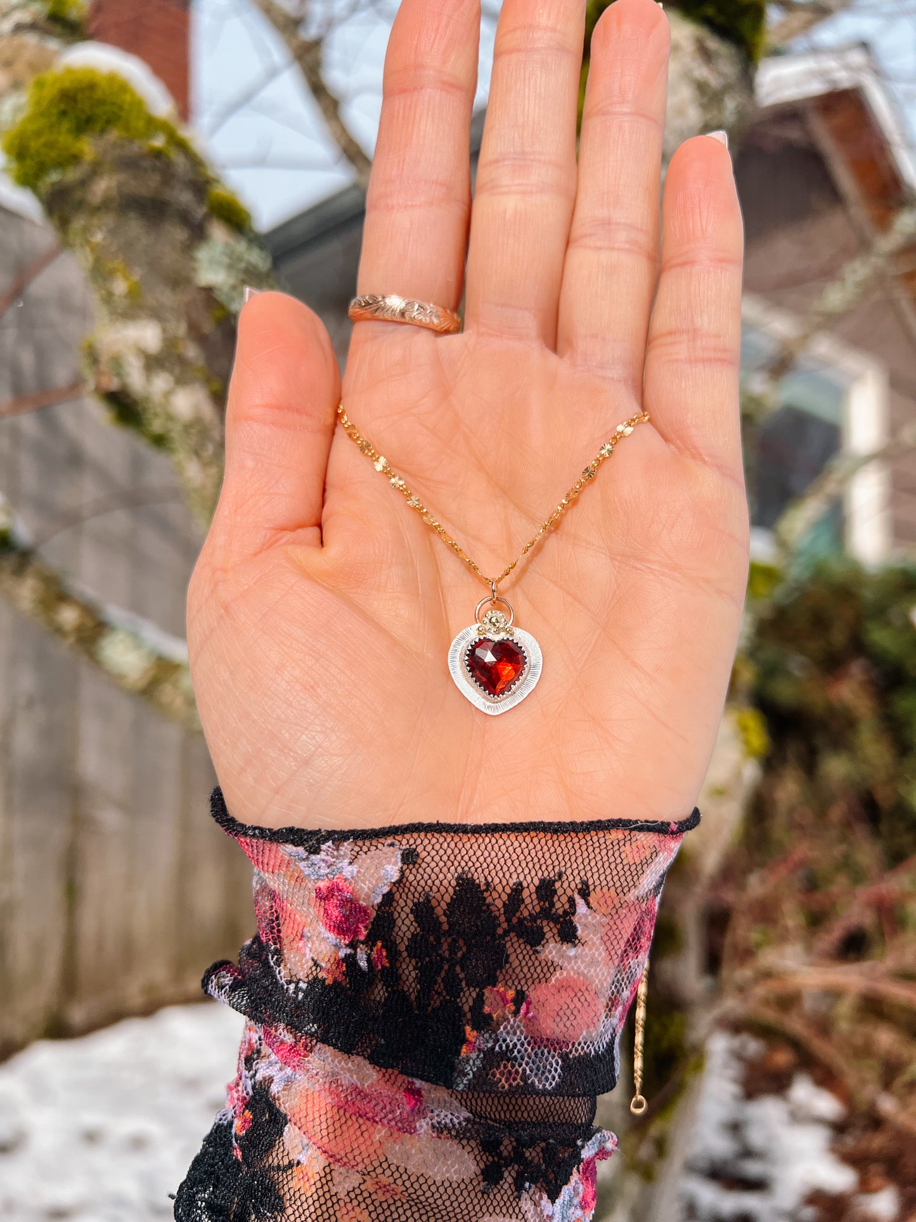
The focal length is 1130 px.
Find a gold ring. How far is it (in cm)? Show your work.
Location: (403, 313)
Endpoints: (349, 304), (461, 321)
Span in pixels = sqrt((461 - 349)^2 + (321 - 304)^2) = 113 px
True span ≈ 2.2 cm
Depth = focal length * true span / span in pixels = 1130 * 2.2 / 113 = 22.0 cm
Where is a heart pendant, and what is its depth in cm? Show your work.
Location: (495, 661)
Endpoints: (489, 599), (499, 711)
Span in pixels = sqrt((499 - 489)^2 + (711 - 599)^2) = 112 px
True span ≈ 2.0 cm
Depth = focal length * true span / span in pixels = 1130 * 2.0 / 112 = 20.2 cm
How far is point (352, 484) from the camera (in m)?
0.212
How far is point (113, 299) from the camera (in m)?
0.240
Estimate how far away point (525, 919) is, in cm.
18.5
